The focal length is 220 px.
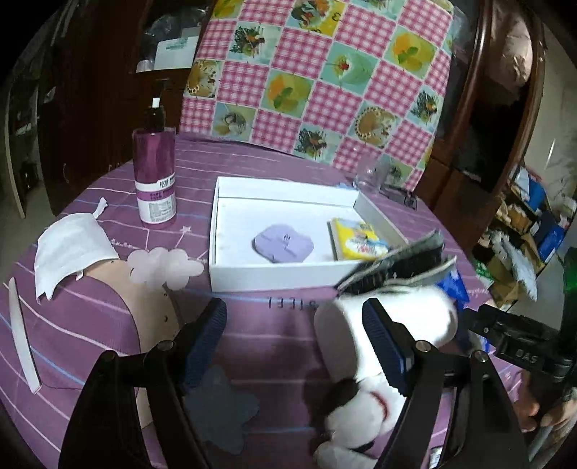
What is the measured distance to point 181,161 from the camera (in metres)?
0.441

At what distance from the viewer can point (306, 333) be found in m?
0.201

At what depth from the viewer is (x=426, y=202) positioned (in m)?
0.694

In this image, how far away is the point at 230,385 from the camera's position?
0.475 ft

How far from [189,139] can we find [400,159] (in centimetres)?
62.8

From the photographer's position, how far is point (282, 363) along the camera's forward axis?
0.172 metres

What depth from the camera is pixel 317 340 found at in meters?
0.197

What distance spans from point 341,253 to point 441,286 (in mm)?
195

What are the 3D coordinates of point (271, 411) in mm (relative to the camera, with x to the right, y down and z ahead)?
(-17, 133, 135)

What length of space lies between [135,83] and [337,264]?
31.98 inches

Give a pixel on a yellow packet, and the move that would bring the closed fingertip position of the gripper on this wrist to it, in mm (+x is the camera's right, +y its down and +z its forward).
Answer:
[357, 240], offset (88, -38, 168)

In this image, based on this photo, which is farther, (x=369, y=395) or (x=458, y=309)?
(x=458, y=309)

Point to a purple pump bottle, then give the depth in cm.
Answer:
[155, 180], 21.8 cm

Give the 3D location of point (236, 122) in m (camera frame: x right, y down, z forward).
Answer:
(-0.162, -0.337, 0.546)

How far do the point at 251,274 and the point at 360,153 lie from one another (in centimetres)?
53.4

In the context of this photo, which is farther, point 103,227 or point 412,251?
point 103,227

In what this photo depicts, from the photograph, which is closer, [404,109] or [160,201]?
[160,201]

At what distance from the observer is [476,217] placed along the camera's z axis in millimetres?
694

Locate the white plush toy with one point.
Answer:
(419,313)

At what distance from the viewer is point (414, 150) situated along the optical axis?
0.549 metres

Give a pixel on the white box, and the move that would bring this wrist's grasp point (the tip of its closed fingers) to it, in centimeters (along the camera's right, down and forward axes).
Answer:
[274,279], offset (-1.9, 0.3, 8.9)
